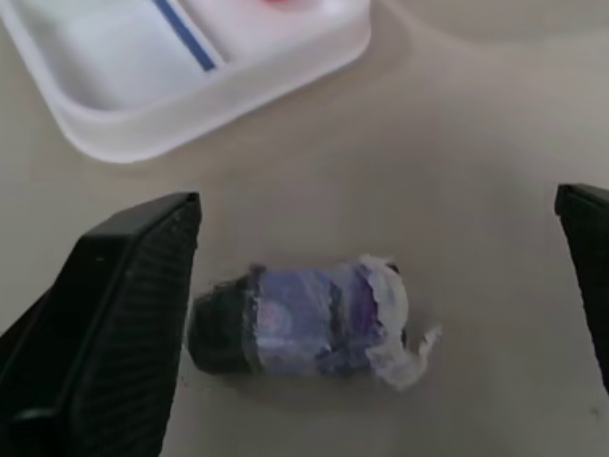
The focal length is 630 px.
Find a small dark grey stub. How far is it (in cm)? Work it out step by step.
Pixel: (299, 317)
Endpoints: (310, 376), (319, 268)
Apparent size = sqrt((319 - 310)^2 + (376 - 268)^2) = 108 px
Actual size: about 1.9 cm
Distance = focal length * actual size / apparent size = 630 * 1.9 / 108 = 11.1 cm
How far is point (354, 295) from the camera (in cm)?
11.0
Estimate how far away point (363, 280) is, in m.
0.111
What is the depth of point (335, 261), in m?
0.130
